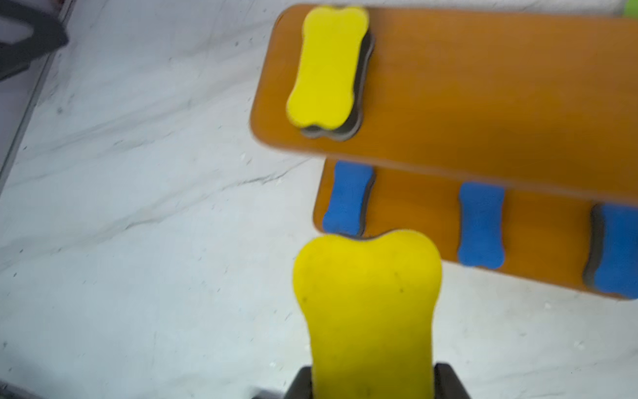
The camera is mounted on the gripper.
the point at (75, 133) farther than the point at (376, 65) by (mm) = 303
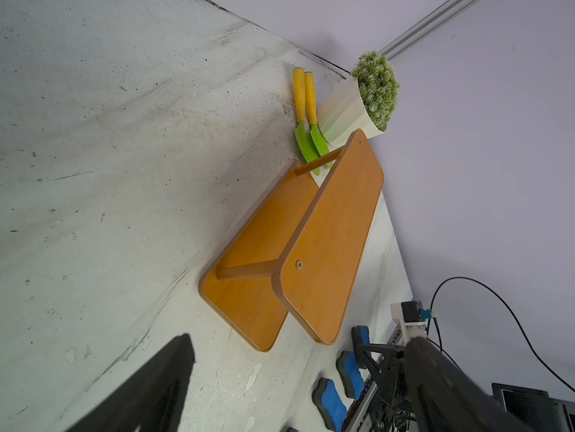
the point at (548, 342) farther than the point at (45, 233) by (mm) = 334
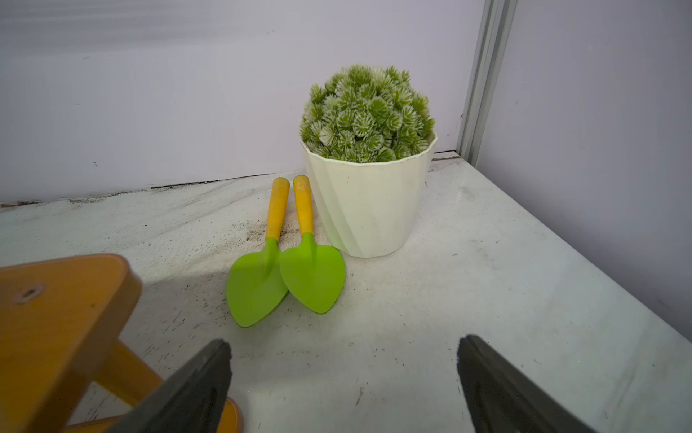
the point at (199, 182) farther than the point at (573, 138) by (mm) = 154
